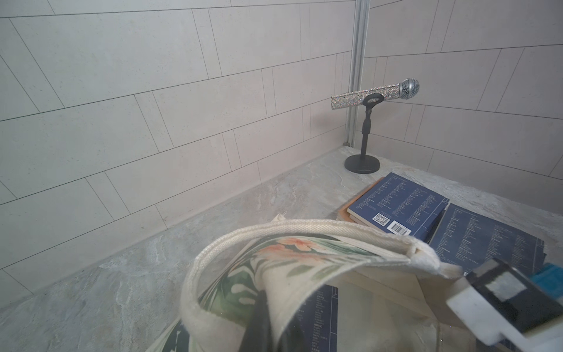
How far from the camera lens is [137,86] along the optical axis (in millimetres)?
423

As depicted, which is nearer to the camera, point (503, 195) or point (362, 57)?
point (503, 195)

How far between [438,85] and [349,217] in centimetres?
47.0

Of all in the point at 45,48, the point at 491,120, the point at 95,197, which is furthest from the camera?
the point at 491,120

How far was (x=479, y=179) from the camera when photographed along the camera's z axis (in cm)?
57.5

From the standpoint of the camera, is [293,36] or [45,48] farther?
[293,36]

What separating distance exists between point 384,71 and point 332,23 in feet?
0.765

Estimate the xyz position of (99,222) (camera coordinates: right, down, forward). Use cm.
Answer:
(-42.8, 8.9, 47.8)

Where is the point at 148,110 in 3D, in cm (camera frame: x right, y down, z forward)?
(-29.1, -15.9, 45.0)

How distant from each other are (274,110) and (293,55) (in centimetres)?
15.8

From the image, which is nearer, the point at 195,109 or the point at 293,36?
the point at 195,109

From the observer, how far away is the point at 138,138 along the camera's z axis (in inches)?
18.07

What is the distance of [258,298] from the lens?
0.084 meters

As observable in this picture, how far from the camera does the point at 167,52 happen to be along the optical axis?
430 mm

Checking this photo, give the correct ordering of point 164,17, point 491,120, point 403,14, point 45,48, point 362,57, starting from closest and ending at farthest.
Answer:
point 45,48 < point 164,17 < point 491,120 < point 403,14 < point 362,57

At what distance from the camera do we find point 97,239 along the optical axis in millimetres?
487

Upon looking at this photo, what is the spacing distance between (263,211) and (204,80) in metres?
0.352

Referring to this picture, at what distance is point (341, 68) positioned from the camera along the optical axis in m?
0.707

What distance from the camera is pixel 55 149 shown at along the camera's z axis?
15.36 inches

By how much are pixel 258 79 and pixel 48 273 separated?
2.241ft

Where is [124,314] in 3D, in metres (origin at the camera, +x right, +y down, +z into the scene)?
(-0.288, 0.233, 0.373)

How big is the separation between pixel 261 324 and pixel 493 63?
746 mm

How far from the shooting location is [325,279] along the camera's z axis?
0.090m
